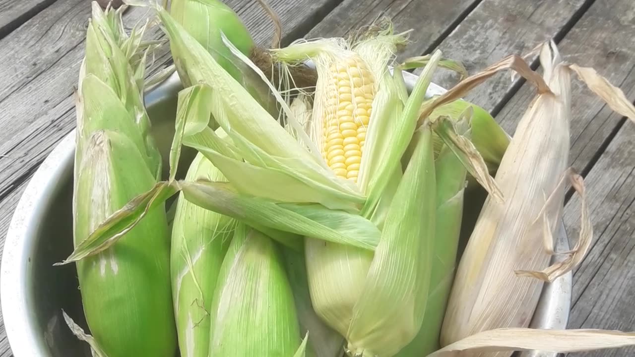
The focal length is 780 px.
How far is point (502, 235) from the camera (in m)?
0.536
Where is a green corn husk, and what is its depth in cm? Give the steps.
Location: (441, 251)
Edge pixels: (426, 354), (455, 155)
Size in pixels = √((455 − 426)² + (354 − 155)²) = 201 px
Real size ≈ 13.9 cm
Distance from the camera = focal length × real size ÷ size in pixels = 780 × 13.9 ÷ 201 = 53.9 cm
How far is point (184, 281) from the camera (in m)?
0.519
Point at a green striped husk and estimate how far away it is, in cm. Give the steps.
Location: (108, 189)
Edge pixels: (95, 3), (134, 354)
Size in pixels = √((134 − 95)² + (354 − 3)²) = 353 px
Real size ≈ 23.7 cm
Distance from the camera = focal length × real size ÷ size in pixels = 780 × 23.7 ÷ 353 = 52.4 cm
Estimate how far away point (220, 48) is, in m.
0.616
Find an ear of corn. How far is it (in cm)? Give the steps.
Location: (393, 137)
Edge pixels: (360, 48), (378, 353)
Size in pixels = √((378 − 360)² + (353 − 48)²) = 306 px
Real size ≈ 20.1 cm
Distance from the camera = focal length × real size ÷ size in pixels = 780 × 20.1 ÷ 306 = 51.2 cm
